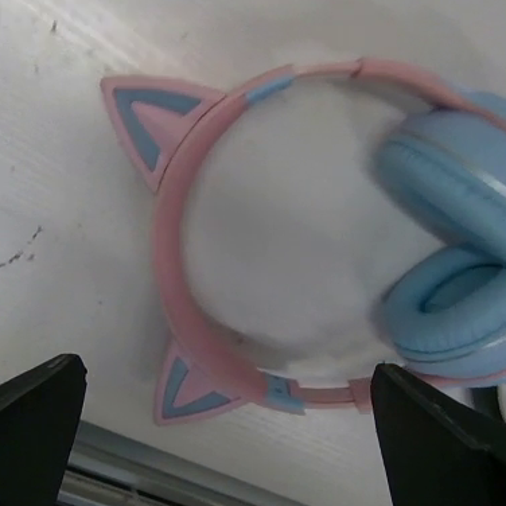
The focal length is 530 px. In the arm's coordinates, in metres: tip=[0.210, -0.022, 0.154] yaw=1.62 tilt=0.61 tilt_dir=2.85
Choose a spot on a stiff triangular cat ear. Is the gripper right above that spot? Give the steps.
Stiff triangular cat ear: pixel (155, 111)
Going straight down, the gripper lands at: (179, 270)
Gap right in the image ~ -0.009 m
Gap up in the image ~ 0.074 m
Image right, in the arm's axes = (cos(yaw), sin(yaw)) = (cos(1.62), sin(1.62)) = (-0.049, 0.999)
Image up, in the arm's axes = (-sin(yaw), cos(yaw)) = (-0.999, -0.049)
Move = gap right * image right + gap up * image up = -0.009 * (-0.049, 0.999) + 0.074 * (-0.999, -0.049) = (-0.073, -0.013) m
New position = tip + move = (0.210, -0.022) + (-0.073, -0.013) = (0.137, -0.035) m
Distance to move = sqrt((-0.073)**2 + (-0.013)**2) = 0.074 m
Lined up (within 0.02 m)? 0.074 >= 0.02, so no
